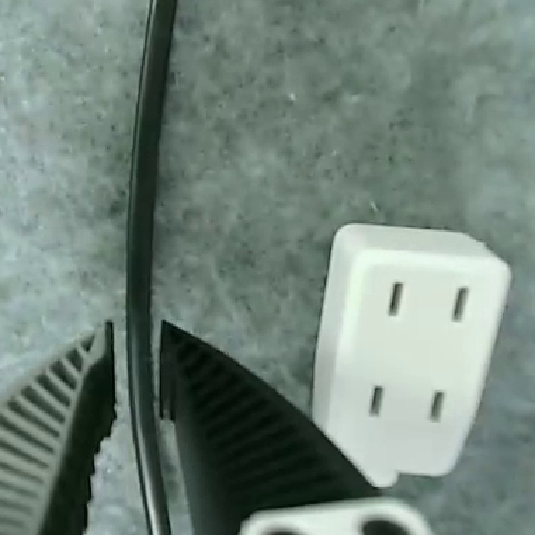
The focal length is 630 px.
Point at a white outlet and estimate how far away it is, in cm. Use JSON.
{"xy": [413, 309], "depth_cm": 11.9}
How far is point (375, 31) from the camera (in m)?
0.13
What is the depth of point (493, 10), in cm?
13.0
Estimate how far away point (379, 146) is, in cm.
13.5
